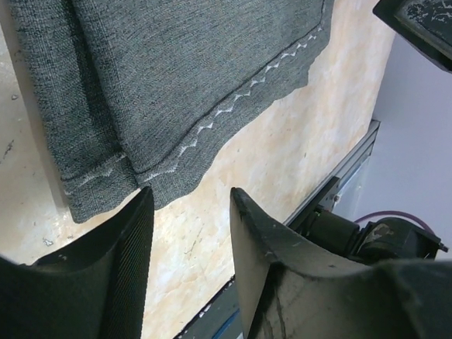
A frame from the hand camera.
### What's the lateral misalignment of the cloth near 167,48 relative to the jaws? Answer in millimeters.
Probably 13 mm left.

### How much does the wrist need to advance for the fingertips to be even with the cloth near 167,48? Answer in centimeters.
Around 6.9 cm to go.

